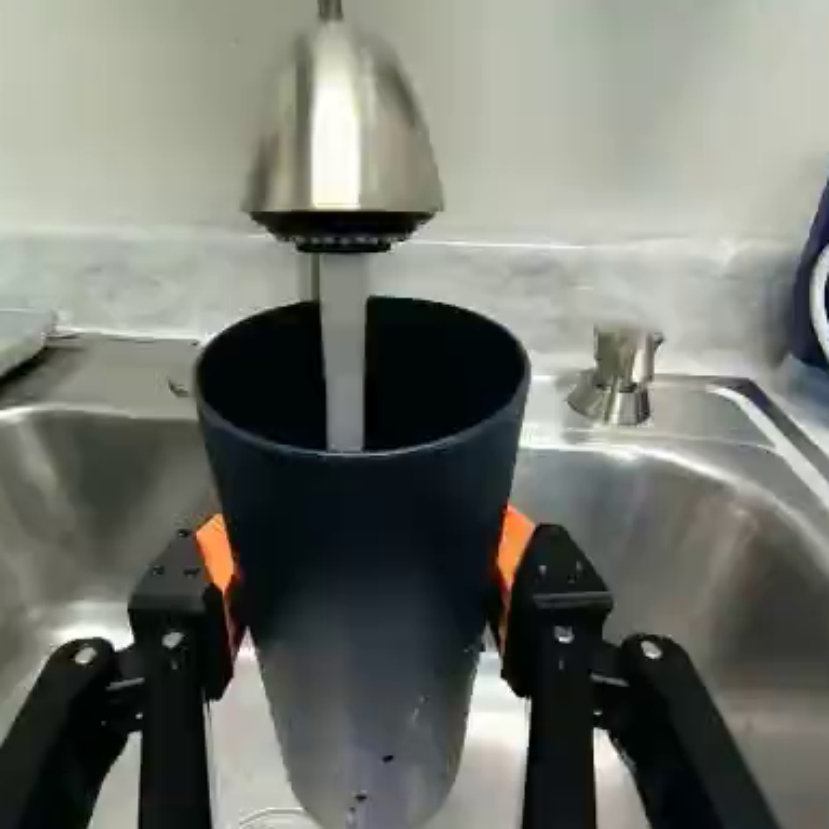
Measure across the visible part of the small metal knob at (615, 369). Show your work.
Actual span ~ 6.7 cm
Opposite edges: (606, 424), (623, 324)
Span in pixels = sqrt((623 - 606)**2 + (424 - 324)**2) = 101 px
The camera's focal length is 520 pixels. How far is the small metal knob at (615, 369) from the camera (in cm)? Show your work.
Distance = focal length * actual span / span in pixels = 520 * 6.7 / 101 = 34.5 cm
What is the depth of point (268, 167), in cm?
12.3
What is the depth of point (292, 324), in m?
0.153
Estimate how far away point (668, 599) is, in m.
0.336
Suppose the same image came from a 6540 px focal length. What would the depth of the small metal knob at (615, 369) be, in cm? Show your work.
Distance = focal length * actual span / span in pixels = 6540 * 6.7 / 101 = 433.8 cm
